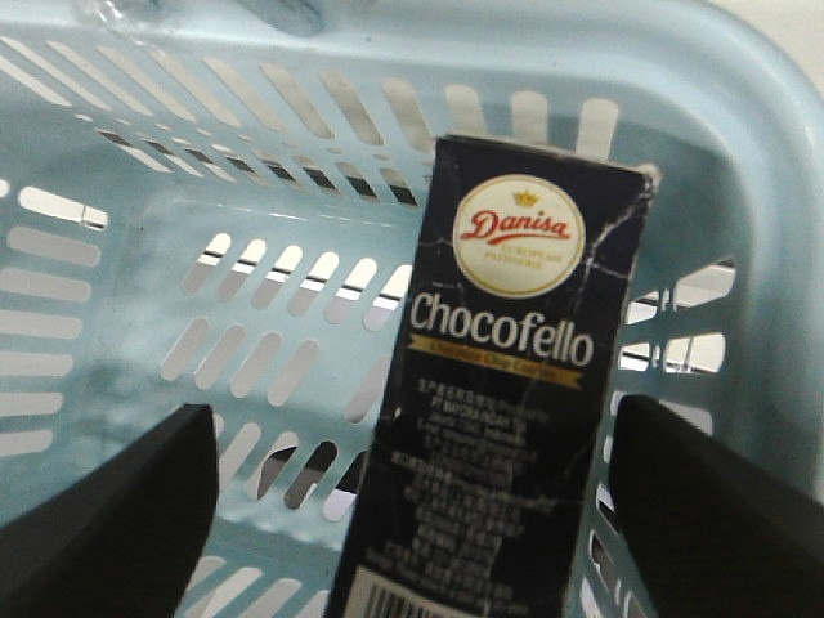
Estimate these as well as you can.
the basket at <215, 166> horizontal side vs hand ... left
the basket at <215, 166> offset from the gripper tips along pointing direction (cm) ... 16.4
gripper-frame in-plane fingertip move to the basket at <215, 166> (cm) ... left: 7.9; up: 2.4
